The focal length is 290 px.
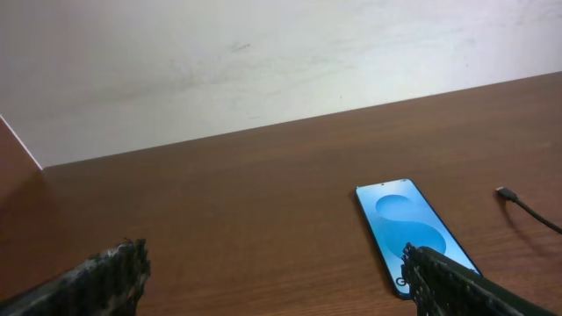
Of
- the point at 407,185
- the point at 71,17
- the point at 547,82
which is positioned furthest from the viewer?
the point at 547,82

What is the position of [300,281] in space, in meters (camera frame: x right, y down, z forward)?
(0.019, 0.122, 0.282)

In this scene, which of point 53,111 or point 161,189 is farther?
point 53,111

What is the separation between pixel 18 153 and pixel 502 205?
880 mm

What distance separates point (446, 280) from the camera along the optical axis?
7.8 centimetres

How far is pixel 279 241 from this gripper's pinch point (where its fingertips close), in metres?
0.246

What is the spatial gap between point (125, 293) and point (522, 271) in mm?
312

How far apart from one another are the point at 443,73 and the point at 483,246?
43.2cm

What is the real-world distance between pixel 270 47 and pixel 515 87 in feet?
1.642

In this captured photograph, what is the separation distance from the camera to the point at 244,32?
53.8 centimetres

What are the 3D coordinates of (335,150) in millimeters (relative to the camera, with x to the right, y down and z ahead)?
(93, -14, 488)

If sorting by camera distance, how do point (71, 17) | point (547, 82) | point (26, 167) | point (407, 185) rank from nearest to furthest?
point (407, 185) < point (71, 17) < point (547, 82) < point (26, 167)

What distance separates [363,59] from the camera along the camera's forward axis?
571 mm

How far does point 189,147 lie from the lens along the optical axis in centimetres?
61.2

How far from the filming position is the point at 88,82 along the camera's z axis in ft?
1.876

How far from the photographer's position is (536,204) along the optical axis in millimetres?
308

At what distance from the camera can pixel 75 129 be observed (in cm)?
61.8

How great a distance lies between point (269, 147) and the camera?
0.542 meters

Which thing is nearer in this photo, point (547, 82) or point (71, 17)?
point (71, 17)

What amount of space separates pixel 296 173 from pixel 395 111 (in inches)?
10.71

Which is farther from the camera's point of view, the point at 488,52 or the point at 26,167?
the point at 26,167

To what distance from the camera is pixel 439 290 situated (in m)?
0.081

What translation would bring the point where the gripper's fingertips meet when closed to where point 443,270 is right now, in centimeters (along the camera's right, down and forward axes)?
(4.7, -0.2, -1.6)

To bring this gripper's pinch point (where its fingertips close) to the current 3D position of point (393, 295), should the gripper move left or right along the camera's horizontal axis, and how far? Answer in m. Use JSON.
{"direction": "right", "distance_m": 0.101}

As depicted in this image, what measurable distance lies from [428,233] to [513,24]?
0.519 metres

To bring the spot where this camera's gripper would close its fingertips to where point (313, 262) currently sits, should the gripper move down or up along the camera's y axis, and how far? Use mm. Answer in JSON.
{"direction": "down", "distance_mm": 76}

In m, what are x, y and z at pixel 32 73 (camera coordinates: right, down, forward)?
(-0.494, -0.169, 0.559)
